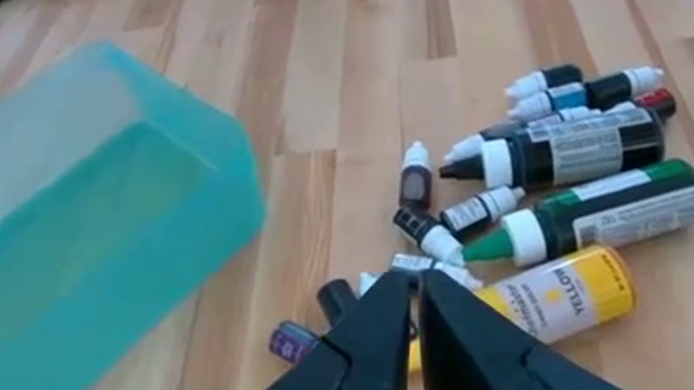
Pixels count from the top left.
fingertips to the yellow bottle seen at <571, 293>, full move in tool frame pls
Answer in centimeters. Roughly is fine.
You'd move 8 centimeters right, 7 centimeters down and 12 centimeters forward.

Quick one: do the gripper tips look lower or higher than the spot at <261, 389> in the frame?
The gripper tips are higher in the frame.

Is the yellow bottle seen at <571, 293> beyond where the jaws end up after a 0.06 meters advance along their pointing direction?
Yes.

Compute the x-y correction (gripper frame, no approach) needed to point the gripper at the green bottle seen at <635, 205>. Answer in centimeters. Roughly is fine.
In gripper coordinates, pointing the fingers straight at the green bottle seen at <635, 205> calls for a shift of 12 centimeters right and 4 centimeters down.

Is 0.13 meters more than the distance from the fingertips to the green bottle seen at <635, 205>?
No.

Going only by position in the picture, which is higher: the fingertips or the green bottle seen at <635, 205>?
The green bottle seen at <635, 205> is higher in the picture.

